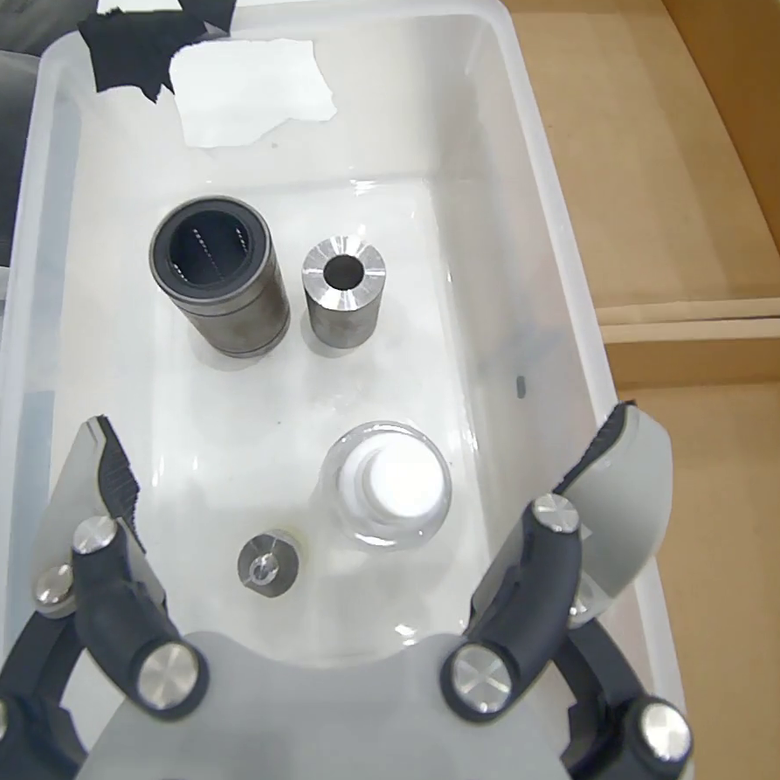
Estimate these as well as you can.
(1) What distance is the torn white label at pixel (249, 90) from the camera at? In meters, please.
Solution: I'd estimate 0.196 m.
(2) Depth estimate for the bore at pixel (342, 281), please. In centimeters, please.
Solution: That's 19.9 cm.
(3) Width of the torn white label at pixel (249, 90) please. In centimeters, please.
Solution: It's about 4.6 cm across.
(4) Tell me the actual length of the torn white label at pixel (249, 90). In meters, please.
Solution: I'd put the torn white label at pixel (249, 90) at 0.072 m.
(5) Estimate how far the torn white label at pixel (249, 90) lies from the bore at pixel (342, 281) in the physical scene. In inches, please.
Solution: Somewhere around 4.1 in.
